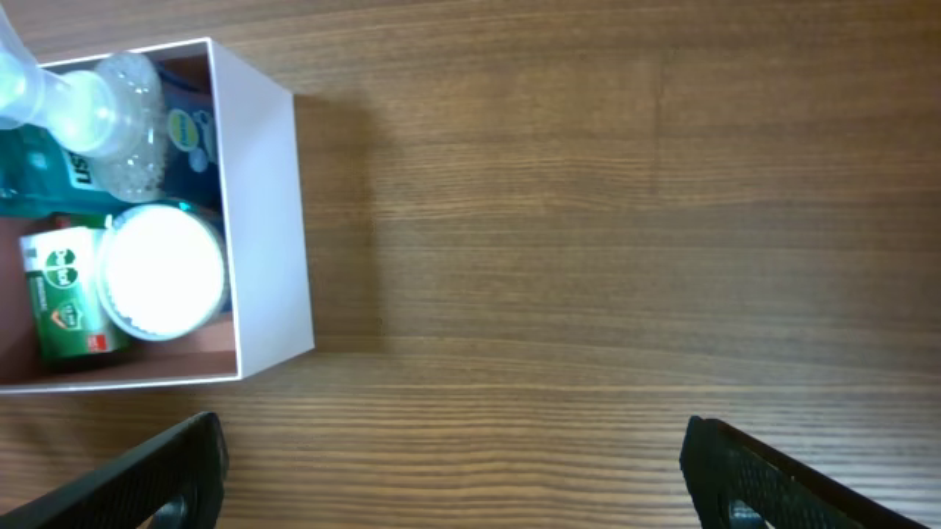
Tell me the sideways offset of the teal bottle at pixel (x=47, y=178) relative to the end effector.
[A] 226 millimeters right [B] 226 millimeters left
[B]
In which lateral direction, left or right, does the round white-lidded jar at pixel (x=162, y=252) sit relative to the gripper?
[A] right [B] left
[B]
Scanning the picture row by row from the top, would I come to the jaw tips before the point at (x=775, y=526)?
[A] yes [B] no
[A]
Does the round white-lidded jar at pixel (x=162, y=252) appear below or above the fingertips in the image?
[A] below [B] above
[B]
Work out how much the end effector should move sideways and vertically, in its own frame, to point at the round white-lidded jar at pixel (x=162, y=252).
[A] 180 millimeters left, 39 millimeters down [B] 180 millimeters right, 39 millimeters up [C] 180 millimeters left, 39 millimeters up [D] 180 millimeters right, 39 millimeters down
[A]
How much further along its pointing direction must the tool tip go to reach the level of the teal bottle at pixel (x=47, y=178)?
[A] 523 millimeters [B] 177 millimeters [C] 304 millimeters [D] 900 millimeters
[B]
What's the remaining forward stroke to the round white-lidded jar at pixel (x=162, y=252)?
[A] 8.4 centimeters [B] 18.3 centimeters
[B]
